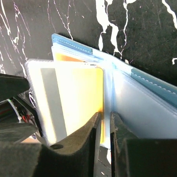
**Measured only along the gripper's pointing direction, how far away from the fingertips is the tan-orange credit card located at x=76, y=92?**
12 millimetres

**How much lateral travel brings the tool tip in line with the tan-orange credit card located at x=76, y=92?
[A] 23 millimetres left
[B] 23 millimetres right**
A

